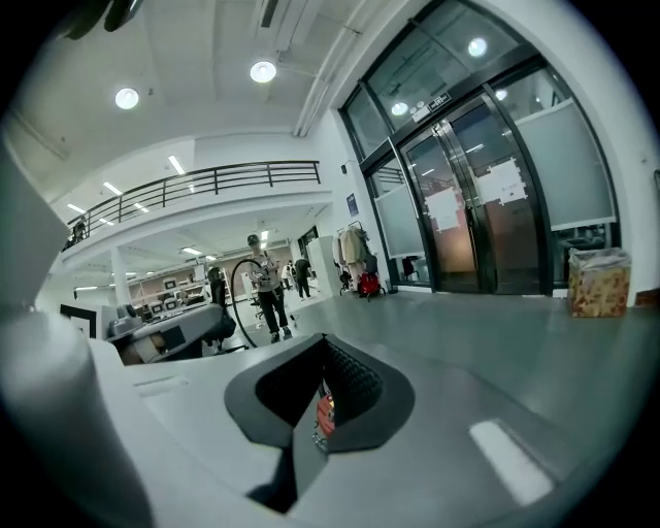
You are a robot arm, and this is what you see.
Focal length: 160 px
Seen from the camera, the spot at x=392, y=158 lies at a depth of 232.8 centimeters.
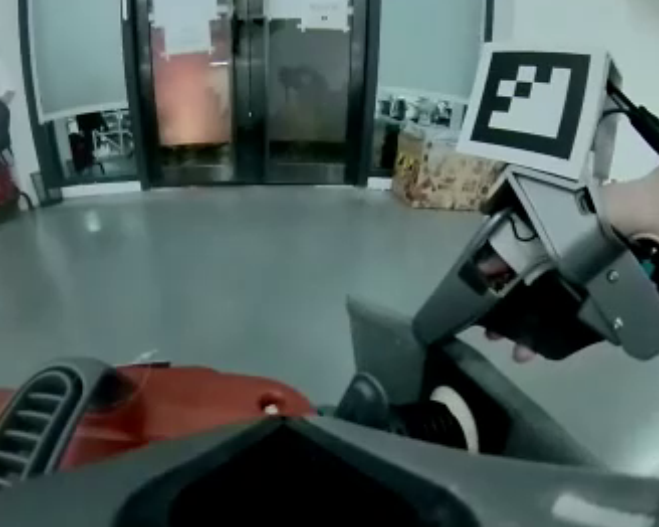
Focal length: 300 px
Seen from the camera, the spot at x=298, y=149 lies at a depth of 207.8 centimeters.
